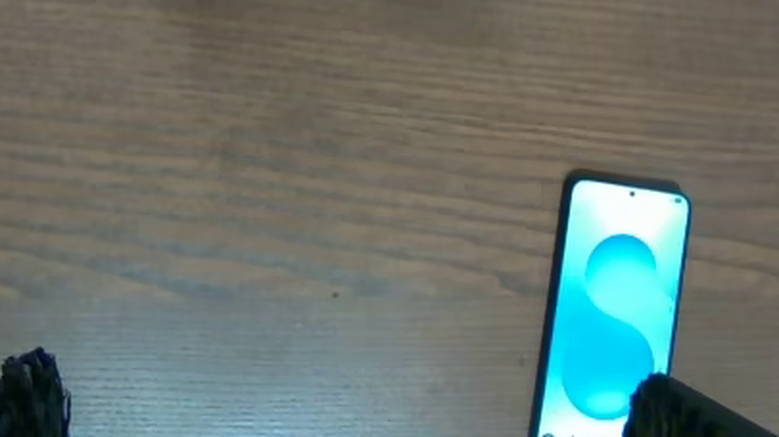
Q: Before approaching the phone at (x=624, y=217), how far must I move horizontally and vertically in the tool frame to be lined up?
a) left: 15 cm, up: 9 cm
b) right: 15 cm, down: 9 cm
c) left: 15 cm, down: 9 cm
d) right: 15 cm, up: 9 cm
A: b)
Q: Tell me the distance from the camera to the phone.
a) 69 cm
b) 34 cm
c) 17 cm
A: b)
